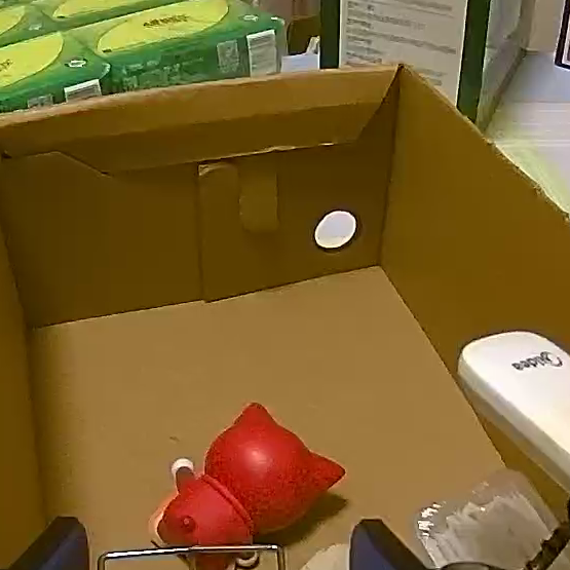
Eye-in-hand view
If this photo were rotated 90 degrees counterclockwise, would the white remote at (x=547, y=401) be above or below the red toy at (x=262, y=480)? Answer: above
Would it be incorrect to say the red toy at (x=262, y=480) sits farther from the lens than the white remote at (x=547, y=401)? Answer: no
If I'm facing the camera, should I look to my left or right of the white remote at (x=547, y=401) to find the red toy at (x=262, y=480)? Answer: right
If the white remote at (x=547, y=401) were moved to exactly where the red toy at (x=262, y=480) is, would it look bigger in the photo? Answer: no
